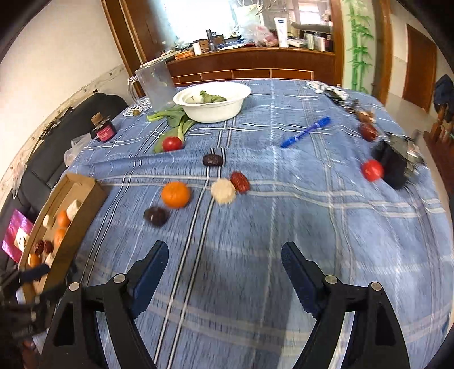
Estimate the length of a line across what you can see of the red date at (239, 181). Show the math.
Physical span ≈ 3.0 cm
Edge pixels: (234, 171), (246, 192)
Apparent span = sqrt((246 - 234)^2 + (192 - 171)^2) = 24 px
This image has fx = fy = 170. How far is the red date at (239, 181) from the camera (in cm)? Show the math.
Depth = focal length * physical span / apparent span = 170 * 3.0 / 24 = 21.2 cm
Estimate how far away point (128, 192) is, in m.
0.246
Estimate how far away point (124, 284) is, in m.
0.063
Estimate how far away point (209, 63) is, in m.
0.728
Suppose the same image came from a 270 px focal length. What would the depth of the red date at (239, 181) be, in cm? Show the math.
Depth = focal length * physical span / apparent span = 270 * 3.0 / 24 = 33.8 cm
